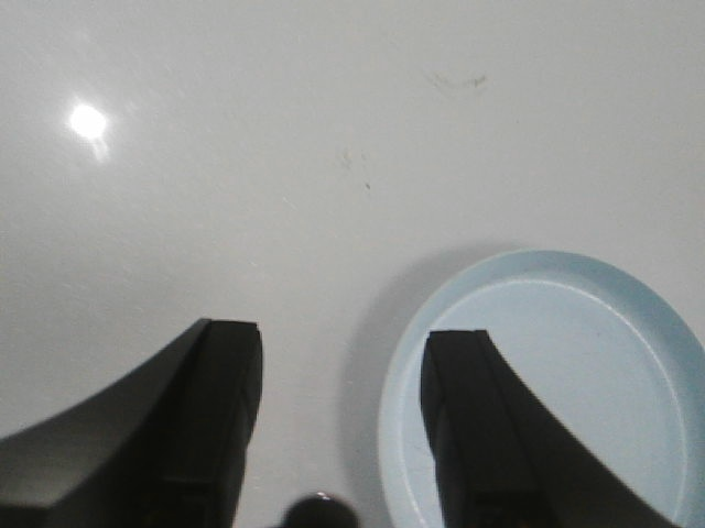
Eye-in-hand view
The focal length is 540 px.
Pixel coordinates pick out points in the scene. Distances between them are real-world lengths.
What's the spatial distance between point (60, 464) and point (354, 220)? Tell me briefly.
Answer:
Best guess: 22.4 centimeters.
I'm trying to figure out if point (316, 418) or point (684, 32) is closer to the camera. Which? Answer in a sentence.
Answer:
Point (316, 418) is closest.
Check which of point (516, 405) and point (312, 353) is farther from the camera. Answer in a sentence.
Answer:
Point (312, 353) is farther.
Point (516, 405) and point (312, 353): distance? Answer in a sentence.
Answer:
I'd say 18.6 centimeters.
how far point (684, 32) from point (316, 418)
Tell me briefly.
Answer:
Roughly 33.4 centimeters.
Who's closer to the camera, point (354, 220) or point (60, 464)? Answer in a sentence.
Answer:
Point (60, 464) is nearer the lens.
